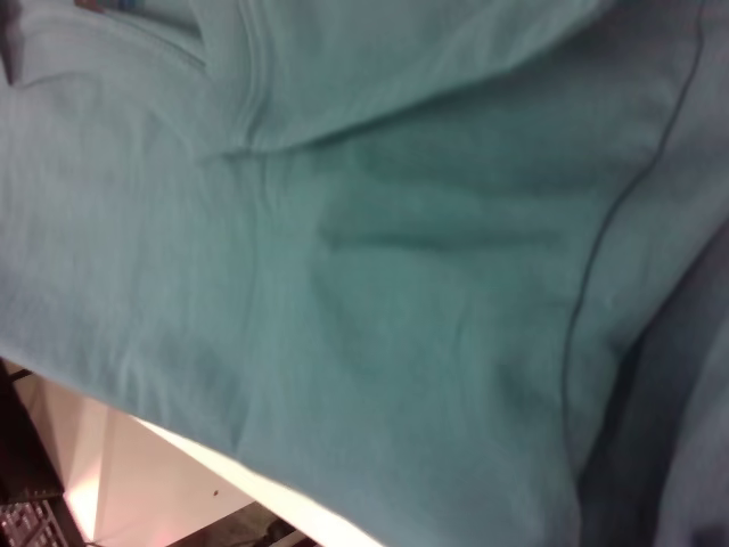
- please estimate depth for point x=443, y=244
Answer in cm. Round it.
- approximately 22 cm
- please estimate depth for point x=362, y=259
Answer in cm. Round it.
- approximately 24 cm
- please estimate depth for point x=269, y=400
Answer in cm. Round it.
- approximately 27 cm
